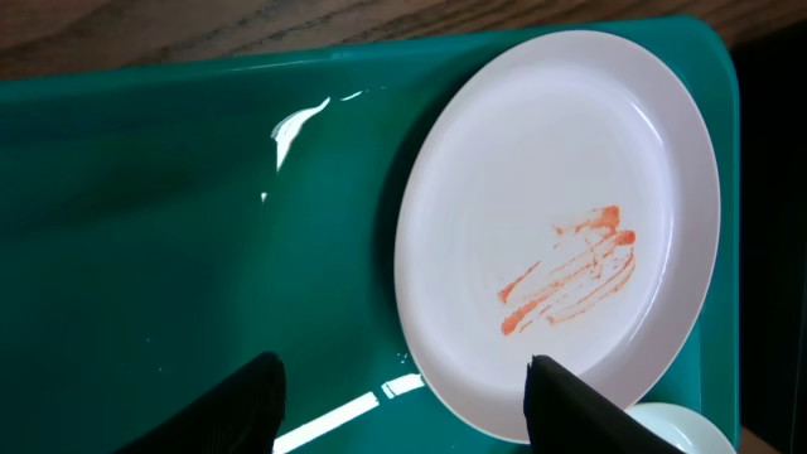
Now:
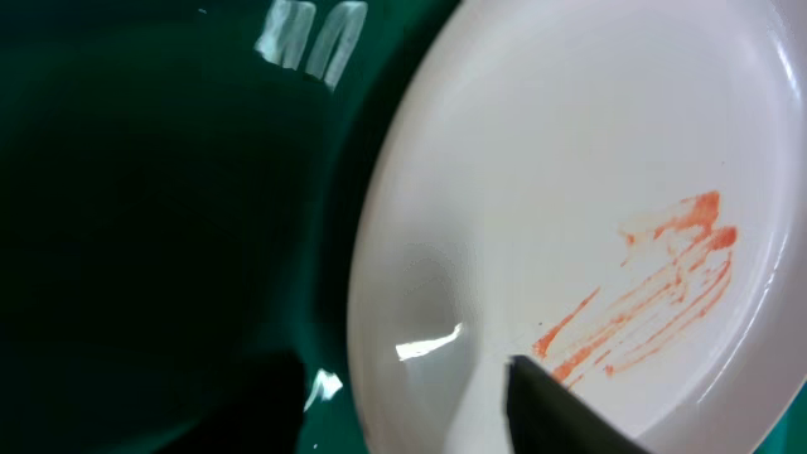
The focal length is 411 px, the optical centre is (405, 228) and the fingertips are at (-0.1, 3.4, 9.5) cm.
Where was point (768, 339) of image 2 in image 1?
[664, 311]
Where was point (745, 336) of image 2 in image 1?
[650, 308]
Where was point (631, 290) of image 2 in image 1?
[562, 265]
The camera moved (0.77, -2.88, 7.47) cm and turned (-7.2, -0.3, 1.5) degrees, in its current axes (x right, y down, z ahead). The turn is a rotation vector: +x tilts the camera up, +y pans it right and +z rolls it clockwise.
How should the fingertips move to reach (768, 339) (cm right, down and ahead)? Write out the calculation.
Same point in image 1: (664, 311)
Lens distortion: small
With the camera's turn undone = (664, 311) rotated by (7.2, 0.3, -1.5) degrees = (664, 252)
Shift in x = 664 − 768 = -104 px
Pixels from centre = 664 − 405 = 259 px
Depth = (focal length × move right − pixels from centre × move ahead) ÷ shift = (411 × 0.77 − 259 × 7.47) ÷ (-104) = (316.47 − 1934.73) ÷ (-104) = -1618.26 ÷ (-104) = 15.6 cm
Right of the camera ≈ 14.0 cm
Down from the camera ≈ 4.3 cm
Offset = (right, down, depth) − fingertips = (14.0, 4.3, 15.6) − (-0.1, 3.4, 9.5) = (14.1, 0.9, 6.1) cm
Is that point where the fingertips would close? no
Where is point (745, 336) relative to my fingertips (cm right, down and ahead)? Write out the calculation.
Same point in image 1: (650, 308)
Lens distortion: small
With the camera's turn undone = (650, 308) rotated by (7.2, 0.3, -1.5) degrees = (650, 249)
Shift in x = 650 − 745 = -95 px
Pixels from centre = 650 − 405 = 245 px
Depth = (focal length × move right − pixels from centre × move ahead) ÷ shift = (411 × 0.77 − 245 × 7.47) ÷ (-95) = (316.47 − 1830.15) ÷ (-95) = -1513.68 ÷ (-95) = 15.9 cm
Right of the camera ≈ 13.4 cm
Down from the camera ≈ 4.2 cm
Offset = (right, down, depth) − fingertips = (13.4, 4.2, 15.9) − (-0.1, 3.4, 9.5) = (13.5, 0.8, 6.4) cm
Is that point where the fingertips would close? no
